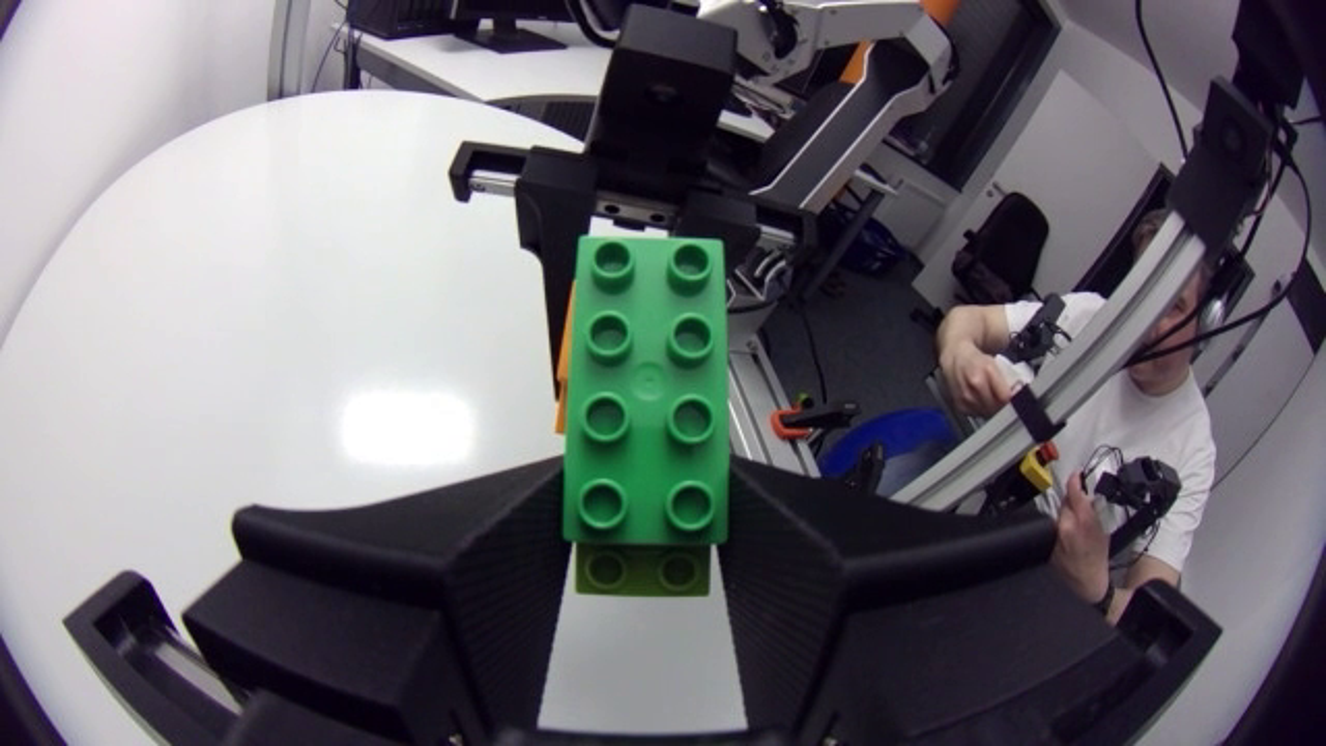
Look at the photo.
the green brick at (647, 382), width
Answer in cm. 3.1 cm
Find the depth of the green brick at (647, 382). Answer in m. 0.093 m
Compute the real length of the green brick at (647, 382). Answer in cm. 6.4 cm
